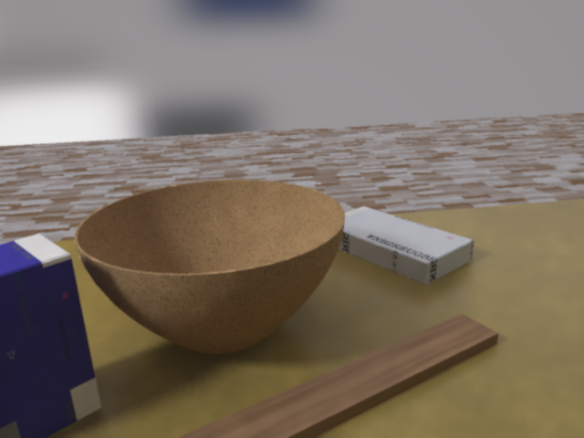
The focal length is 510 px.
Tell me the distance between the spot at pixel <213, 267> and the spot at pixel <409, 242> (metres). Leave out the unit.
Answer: 0.146
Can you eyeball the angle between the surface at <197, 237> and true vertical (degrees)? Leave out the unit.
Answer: 32
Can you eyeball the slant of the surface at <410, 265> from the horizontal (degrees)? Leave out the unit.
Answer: 90
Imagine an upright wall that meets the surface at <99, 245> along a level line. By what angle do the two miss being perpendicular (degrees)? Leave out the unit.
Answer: 72
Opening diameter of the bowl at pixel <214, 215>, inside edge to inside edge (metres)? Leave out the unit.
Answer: 0.143
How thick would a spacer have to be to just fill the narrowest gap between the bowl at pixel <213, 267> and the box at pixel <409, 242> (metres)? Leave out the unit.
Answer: 0.073
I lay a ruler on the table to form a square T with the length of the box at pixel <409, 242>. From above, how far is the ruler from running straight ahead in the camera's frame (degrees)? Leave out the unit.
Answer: 50
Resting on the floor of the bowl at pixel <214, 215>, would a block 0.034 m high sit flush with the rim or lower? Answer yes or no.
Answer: Yes.
